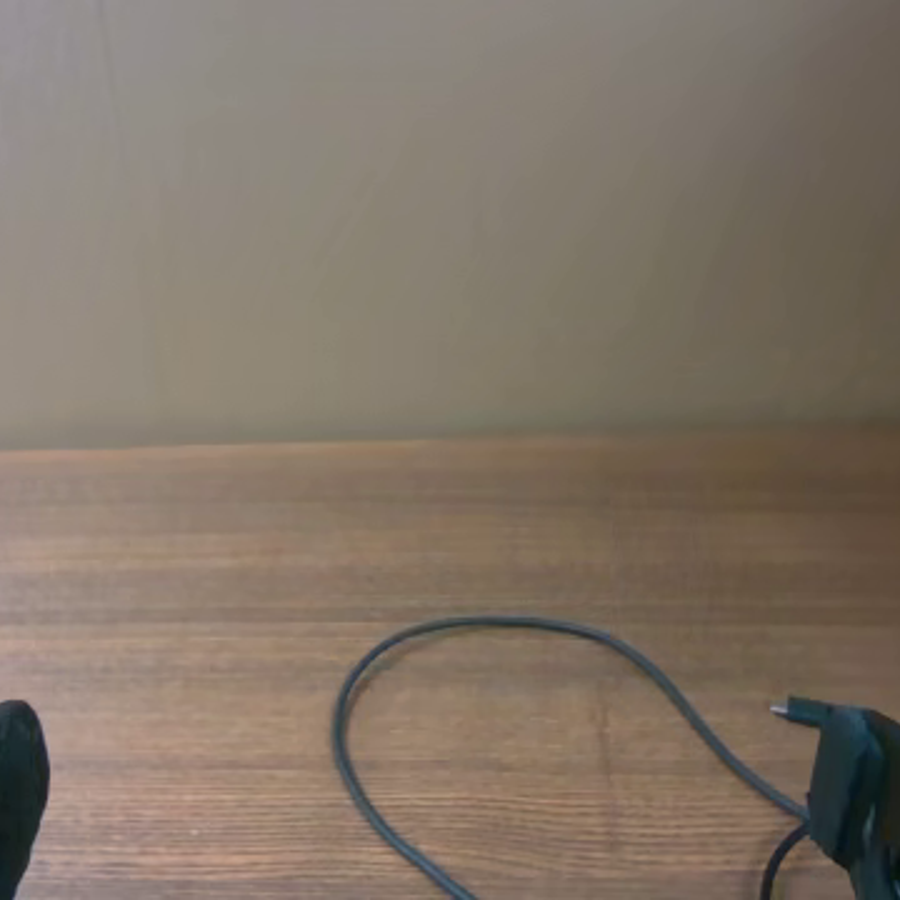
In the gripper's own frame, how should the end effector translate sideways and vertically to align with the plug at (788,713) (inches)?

5.9 inches to the right and 7.2 inches down

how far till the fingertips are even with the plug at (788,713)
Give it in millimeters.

About 203 millimeters

